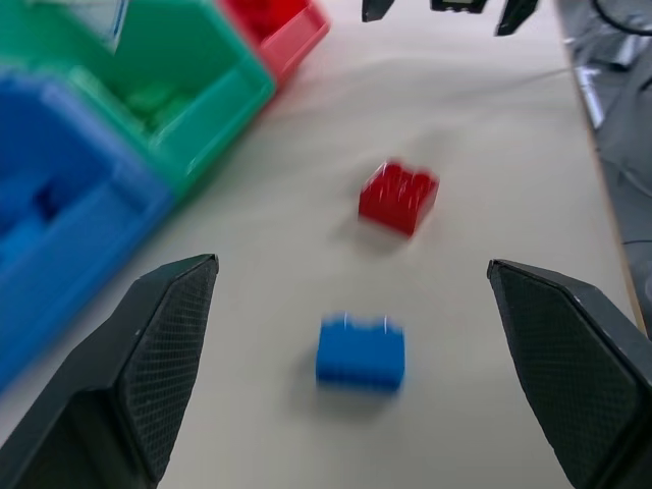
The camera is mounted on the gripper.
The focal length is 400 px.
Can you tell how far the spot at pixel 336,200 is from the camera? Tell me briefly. Around 23.2 centimeters.
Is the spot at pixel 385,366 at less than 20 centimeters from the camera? Yes
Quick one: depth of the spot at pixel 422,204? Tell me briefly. I'd say 20.2 centimeters.
